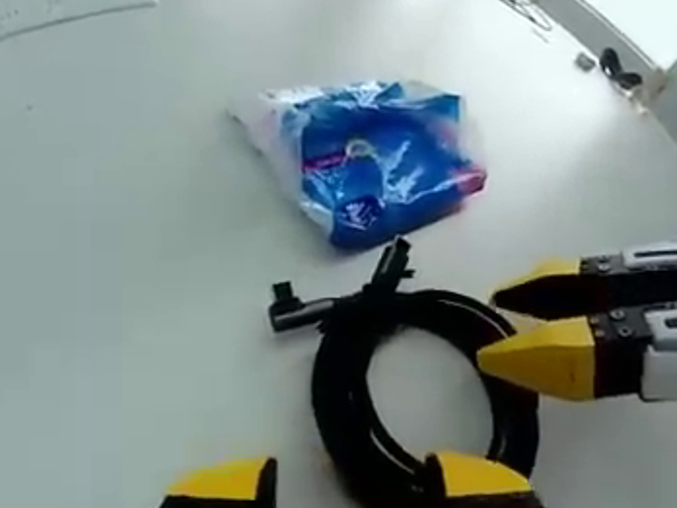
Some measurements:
Q: Quick check: how far is the white worktop located at (10, 263) from the surface at (255, 232), in inches?
A: 4.1
Q: Estimate the distance between the camera and the white worktop located at (10, 263). Give it in inches.
A: 4.7
Q: I want the one farther from the camera, the surface at (67, 347) or the blue pack located at (370, 160).
A: blue pack located at (370, 160)
Q: Depth estimate for the surface at (82, 372), please. Give it in inches.
A: 4.5
Q: In this photo, does the surface at (255, 232) lie less than 4 inches from the point the shot was taken from?
A: no
